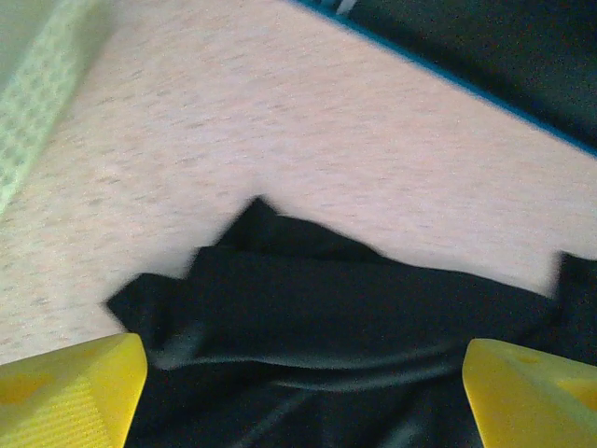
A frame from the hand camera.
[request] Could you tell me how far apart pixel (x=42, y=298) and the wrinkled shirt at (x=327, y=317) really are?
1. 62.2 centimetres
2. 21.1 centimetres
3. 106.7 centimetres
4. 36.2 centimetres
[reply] 2. 21.1 centimetres
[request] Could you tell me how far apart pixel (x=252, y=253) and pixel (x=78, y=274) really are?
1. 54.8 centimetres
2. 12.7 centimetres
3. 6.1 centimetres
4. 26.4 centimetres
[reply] 2. 12.7 centimetres
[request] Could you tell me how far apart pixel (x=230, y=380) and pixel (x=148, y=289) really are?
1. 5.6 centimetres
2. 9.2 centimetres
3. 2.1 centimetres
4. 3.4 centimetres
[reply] 2. 9.2 centimetres
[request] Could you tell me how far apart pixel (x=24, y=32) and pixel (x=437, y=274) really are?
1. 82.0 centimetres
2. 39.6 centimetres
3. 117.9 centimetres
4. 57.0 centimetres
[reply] 2. 39.6 centimetres
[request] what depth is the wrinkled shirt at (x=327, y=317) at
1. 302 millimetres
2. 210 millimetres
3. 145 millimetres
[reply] 1. 302 millimetres
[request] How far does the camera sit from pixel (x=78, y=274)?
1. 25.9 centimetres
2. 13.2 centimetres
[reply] 1. 25.9 centimetres
